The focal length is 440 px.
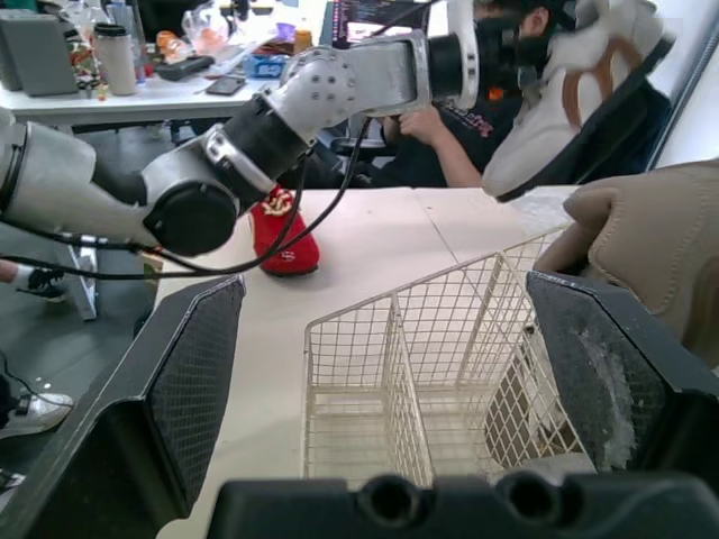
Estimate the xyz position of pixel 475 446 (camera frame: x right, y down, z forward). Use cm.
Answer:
(10.3, 15.6, 38.6)

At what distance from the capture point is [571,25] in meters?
0.288

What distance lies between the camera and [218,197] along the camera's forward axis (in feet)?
1.018

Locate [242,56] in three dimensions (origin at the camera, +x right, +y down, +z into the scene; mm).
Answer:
(-364, -663, 1366)

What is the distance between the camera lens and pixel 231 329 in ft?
0.307

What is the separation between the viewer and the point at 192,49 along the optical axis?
55.16 inches

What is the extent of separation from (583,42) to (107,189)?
12.84 inches

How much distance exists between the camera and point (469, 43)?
0.304m

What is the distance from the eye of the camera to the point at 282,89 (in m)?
0.314

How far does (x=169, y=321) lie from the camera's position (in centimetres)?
7.2

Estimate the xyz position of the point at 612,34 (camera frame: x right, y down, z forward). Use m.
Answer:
(0.160, -0.148, 0.274)

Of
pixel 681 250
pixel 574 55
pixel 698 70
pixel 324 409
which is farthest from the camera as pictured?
pixel 698 70

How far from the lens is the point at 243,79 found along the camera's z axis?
1.260 m

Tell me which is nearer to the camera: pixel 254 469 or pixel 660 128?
pixel 254 469

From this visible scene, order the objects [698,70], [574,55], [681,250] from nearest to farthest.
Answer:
1. [681,250]
2. [574,55]
3. [698,70]

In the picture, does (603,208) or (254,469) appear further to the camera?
(254,469)

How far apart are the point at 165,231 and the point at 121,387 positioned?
10.69 inches

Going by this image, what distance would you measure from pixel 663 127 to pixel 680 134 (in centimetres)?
3.3

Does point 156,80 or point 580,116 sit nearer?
point 580,116

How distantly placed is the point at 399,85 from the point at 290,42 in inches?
49.94

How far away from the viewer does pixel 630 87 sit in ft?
0.926

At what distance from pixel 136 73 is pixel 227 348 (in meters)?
1.343

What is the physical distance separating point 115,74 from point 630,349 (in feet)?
4.232
